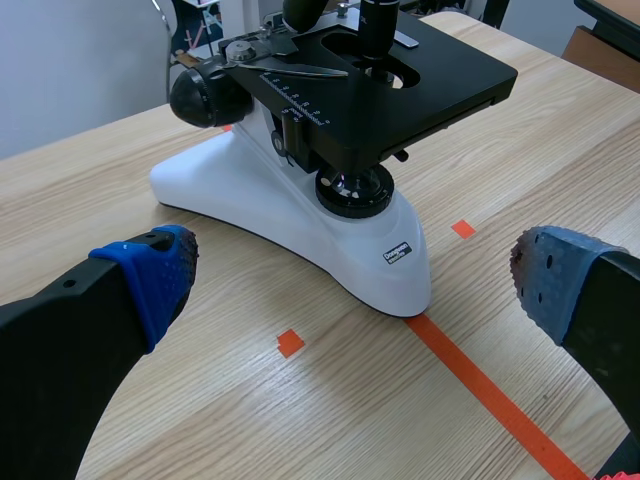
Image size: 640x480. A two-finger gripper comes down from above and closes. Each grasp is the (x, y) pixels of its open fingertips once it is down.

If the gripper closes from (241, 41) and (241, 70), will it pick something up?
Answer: Yes

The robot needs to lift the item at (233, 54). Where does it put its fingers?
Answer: [[236, 73], [247, 38]]

